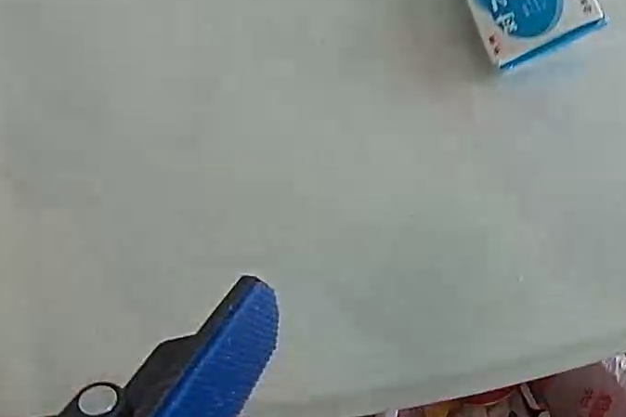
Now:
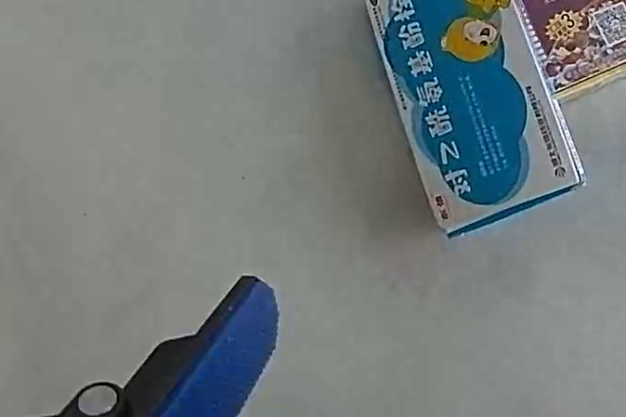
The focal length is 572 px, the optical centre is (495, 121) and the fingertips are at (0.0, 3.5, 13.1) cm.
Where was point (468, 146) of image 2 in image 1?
out of view
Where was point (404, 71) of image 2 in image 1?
out of view
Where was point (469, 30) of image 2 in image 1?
out of view
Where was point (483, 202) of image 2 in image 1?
[528, 36]
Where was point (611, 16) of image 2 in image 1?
out of view
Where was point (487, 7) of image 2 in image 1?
out of view
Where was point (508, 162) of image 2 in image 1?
[546, 3]
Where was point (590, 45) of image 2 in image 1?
out of view
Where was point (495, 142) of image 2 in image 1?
out of view
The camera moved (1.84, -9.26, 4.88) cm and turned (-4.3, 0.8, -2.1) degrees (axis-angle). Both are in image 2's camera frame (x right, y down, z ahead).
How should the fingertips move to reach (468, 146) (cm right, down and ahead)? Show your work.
Match in image 1: out of view, so can't triangulate
Depth by eye: about 22.4 cm
Right of the camera = (x - centre x) * depth / focal length = (468 - 495) * 22.4 / 572 = -1.1 cm
Down from the camera = (y - centre y) * depth / focal length = (146 - 121) * 22.4 / 572 = 1.0 cm
From the fingertips = (right, down, depth) - fingertips = (-1.1, 1.0, 22.4) - (0.0, 3.5, 13.1) = (-1.1, -2.5, 9.3) cm
Between the fingers? no
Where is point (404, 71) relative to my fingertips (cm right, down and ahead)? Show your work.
Match in image 1: out of view, so can't triangulate
Depth by eye: about 23.2 cm
Right of the camera = (x - centre x) * depth / focal length = (404 - 495) * 23.2 / 572 = -3.7 cm
Down from the camera = (y - centre y) * depth / focal length = (71 - 121) * 23.2 / 572 = -2.0 cm
From the fingertips = (right, down, depth) - fingertips = (-3.7, -2.0, 23.2) - (0.0, 3.5, 13.1) = (-3.7, -5.5, 10.1) cm
Between the fingers? no
